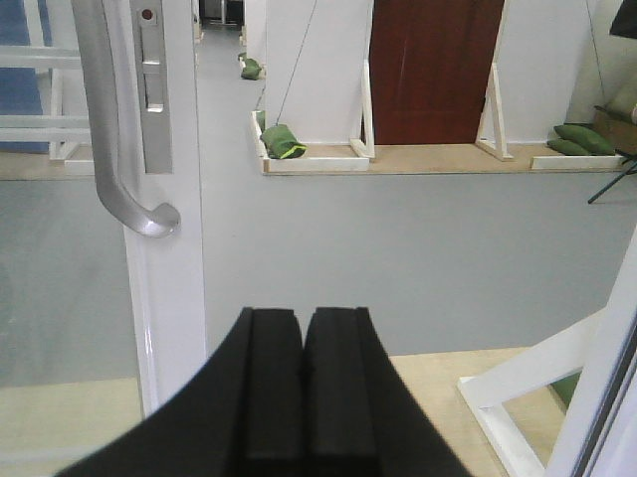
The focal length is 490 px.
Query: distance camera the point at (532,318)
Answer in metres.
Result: 1.690 metres
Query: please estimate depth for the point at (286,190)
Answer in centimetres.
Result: 263.4 centimetres
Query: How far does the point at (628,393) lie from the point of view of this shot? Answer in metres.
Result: 0.705 metres
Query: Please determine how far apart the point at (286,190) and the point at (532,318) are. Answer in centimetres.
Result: 138.3 centimetres
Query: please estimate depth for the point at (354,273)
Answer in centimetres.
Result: 189.8 centimetres
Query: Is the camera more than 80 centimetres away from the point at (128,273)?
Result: no
